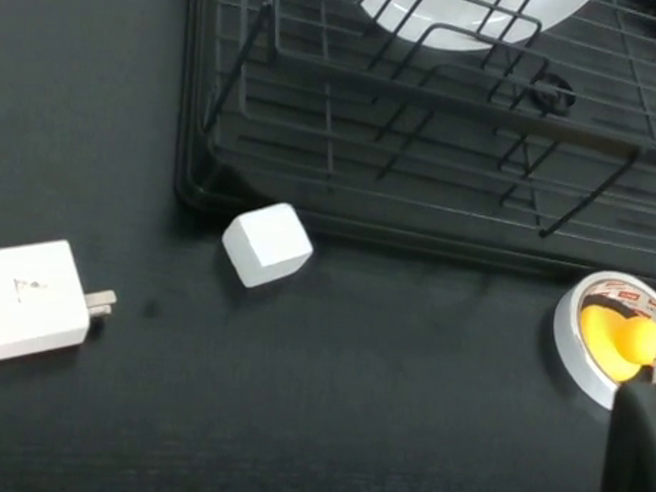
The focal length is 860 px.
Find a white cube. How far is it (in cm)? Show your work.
Location: (267, 244)
Edge pixels: (230, 261), (304, 227)
Size in the image = sqrt((304 - 230)^2 + (261 - 227)^2) = 81 px
Physical size ≈ 4.5 cm
Depth = focal length * physical size / size in the image = 860 * 4.5 / 81 = 47.8 cm
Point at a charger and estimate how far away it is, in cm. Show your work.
Location: (22, 298)
Edge pixels: (21, 245), (43, 352)
Size in the image = sqrt((43 - 21)^2 + (352 - 245)^2) = 109 px
Physical size ≈ 5.0 cm
Depth = focal length * physical size / size in the image = 860 * 5.0 / 109 = 39.4 cm
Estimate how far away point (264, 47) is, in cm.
56.4
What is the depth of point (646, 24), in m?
0.77
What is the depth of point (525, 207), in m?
0.58
